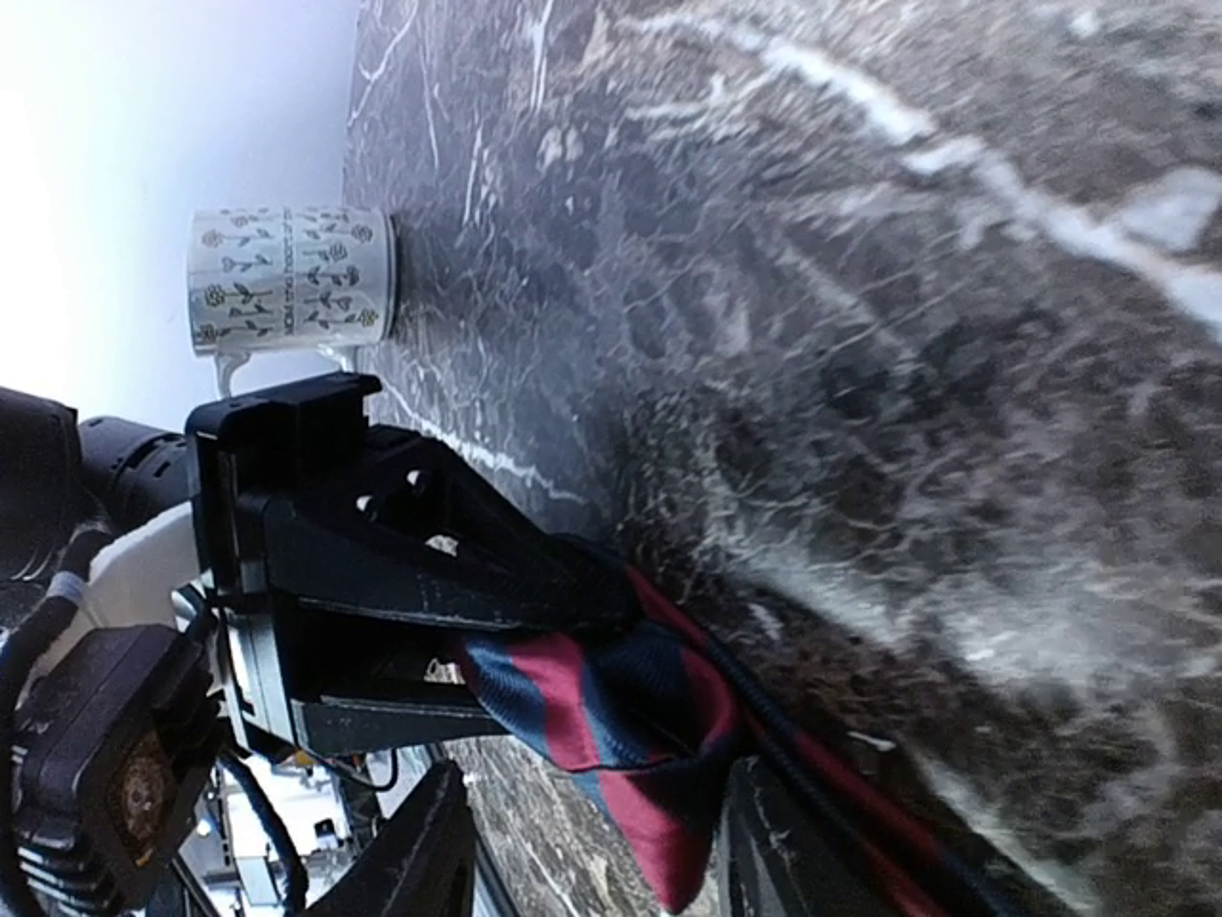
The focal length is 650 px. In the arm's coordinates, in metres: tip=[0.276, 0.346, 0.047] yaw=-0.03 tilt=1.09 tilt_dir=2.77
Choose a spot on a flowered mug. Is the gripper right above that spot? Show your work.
Flowered mug: at (281, 277)
Spot straight below the gripper: (655, 770)
Gap right in the image ≈ -0.289 m
Gap up in the image ≈ 0.115 m
Image right, in the arm's axes = (cos(yaw), sin(yaw)) = (cos(-0.03), sin(-0.03)) = (1.000, -0.030)
Image up, in the arm's axes = (-sin(yaw), cos(yaw)) = (0.030, 1.000)
Move = gap right × image right + gap up × image up = -0.289 × (1.000, -0.030) + 0.115 × (0.030, 1.000) = (-0.286, 0.124) m
Goal = tip + move = (0.276, 0.346) + (-0.286, 0.124) = (-0.010, 0.470) m
Length of the move = √((-0.286)² + 0.124²) = 0.312 m
Lined up (within 0.02 m)? 0.312 ≥ 0.02, so no
